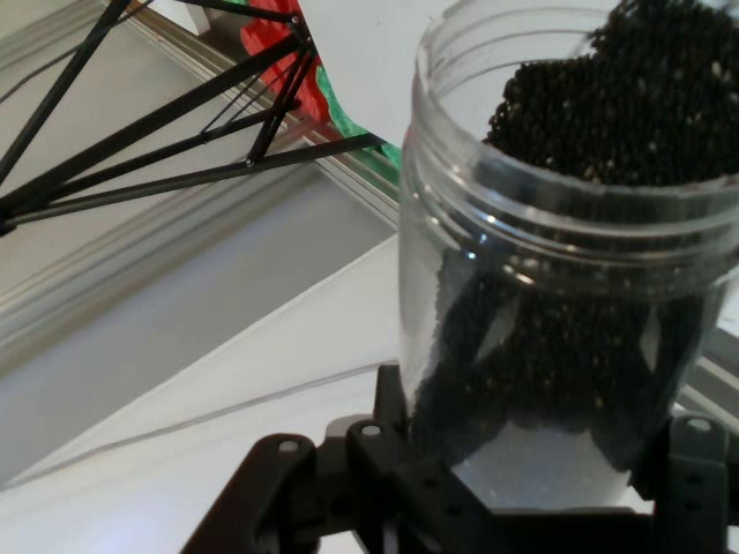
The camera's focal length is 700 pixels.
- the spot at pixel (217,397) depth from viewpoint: 82 cm
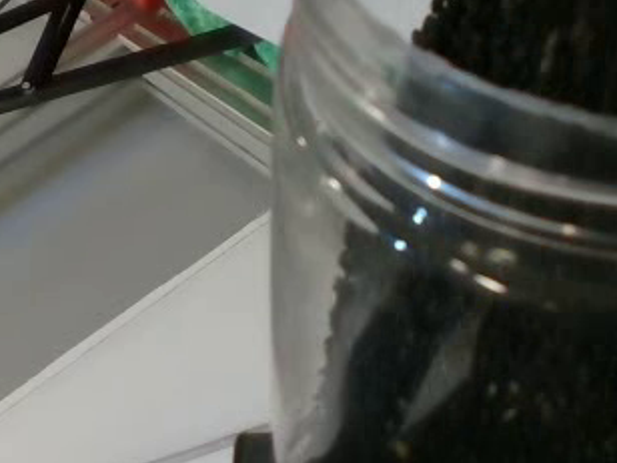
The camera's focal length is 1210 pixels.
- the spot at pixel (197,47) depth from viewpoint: 82 cm
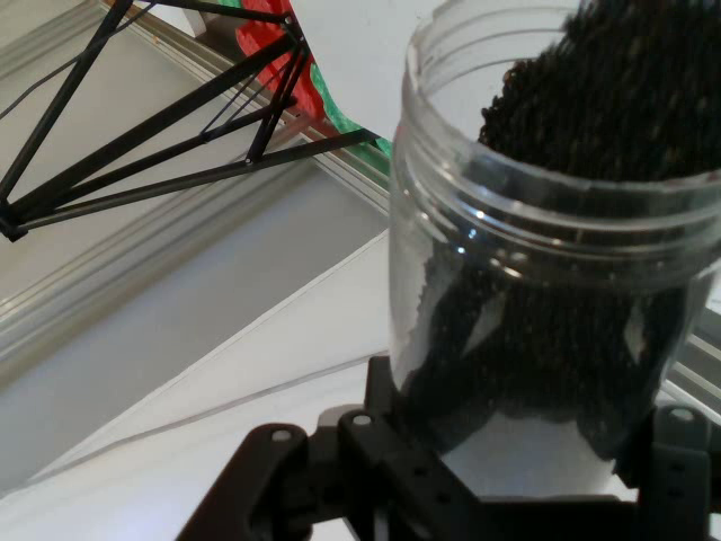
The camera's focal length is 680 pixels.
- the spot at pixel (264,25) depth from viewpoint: 107 cm
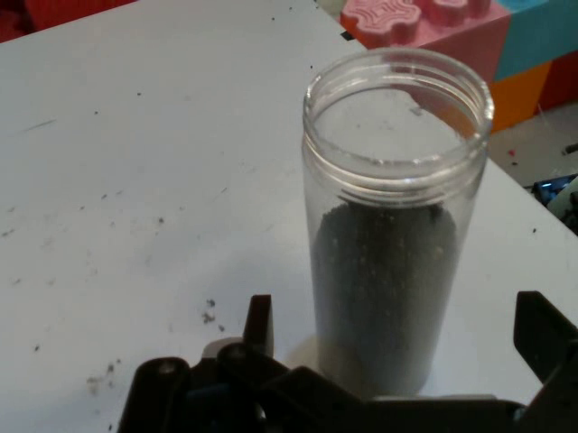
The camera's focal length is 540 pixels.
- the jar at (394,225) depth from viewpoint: 19 cm
